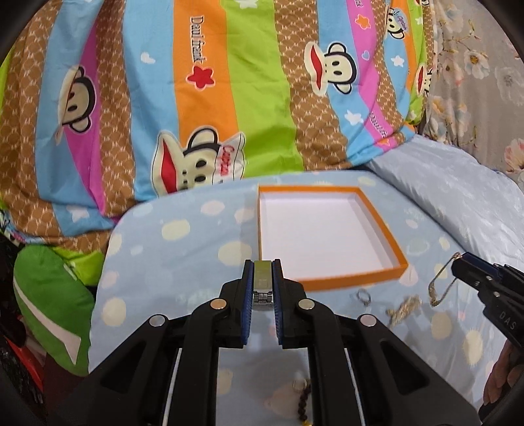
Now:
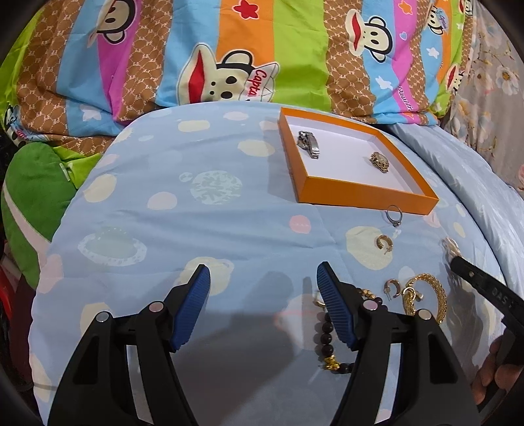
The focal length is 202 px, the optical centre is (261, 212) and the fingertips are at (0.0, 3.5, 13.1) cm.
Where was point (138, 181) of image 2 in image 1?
[143, 306]
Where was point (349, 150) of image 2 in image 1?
[324, 224]
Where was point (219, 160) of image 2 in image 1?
[204, 276]
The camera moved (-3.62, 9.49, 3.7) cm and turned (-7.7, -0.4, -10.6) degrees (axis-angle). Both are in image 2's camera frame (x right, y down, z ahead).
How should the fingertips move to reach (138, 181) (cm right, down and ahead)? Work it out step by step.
In image 1: (143, 306)
Lens distortion: too large to triangulate
Depth by eye ≈ 18.3 cm
Right of the camera ≈ -13.1 cm
Down from the camera ≈ -3.3 cm
From the fingertips = (right, down, depth) - fingertips = (-13.1, -3.3, 18.3) - (0.0, 3.5, 13.1) = (-13.1, -6.8, 5.2) cm
Would the fingertips close on that exact spot? no
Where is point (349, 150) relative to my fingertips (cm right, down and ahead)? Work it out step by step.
In image 1: (324, 224)
Lens distortion: too large to triangulate
Depth by eye ≈ 29.7 cm
Right of the camera ≈ 14.3 cm
Down from the camera ≈ -10.2 cm
From the fingertips = (right, down, depth) - fingertips = (14.3, -10.2, 29.7) - (0.0, 3.5, 13.1) = (14.3, -13.7, 16.6) cm
Would the fingertips close on that exact spot? no
